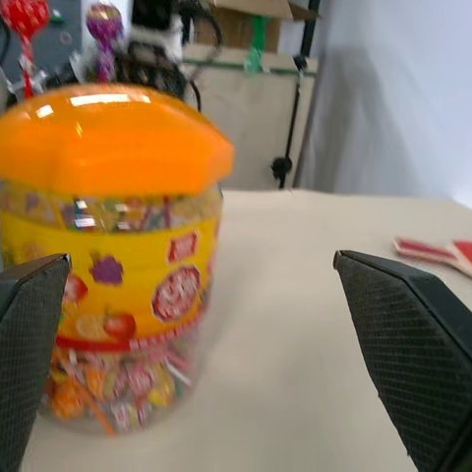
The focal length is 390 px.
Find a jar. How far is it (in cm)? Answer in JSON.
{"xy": [110, 294], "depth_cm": 20.1}
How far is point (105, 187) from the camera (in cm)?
17.8
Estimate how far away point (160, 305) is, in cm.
21.4
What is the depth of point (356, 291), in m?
0.093
